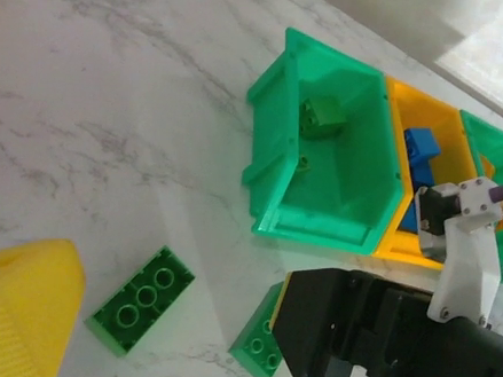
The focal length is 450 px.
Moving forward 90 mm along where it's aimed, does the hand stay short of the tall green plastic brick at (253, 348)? yes
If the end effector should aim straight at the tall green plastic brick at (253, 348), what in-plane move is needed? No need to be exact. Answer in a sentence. The alignment correction needed for the tall green plastic brick at (253, 348) in the gripper frame is 37 mm left and 215 mm down.
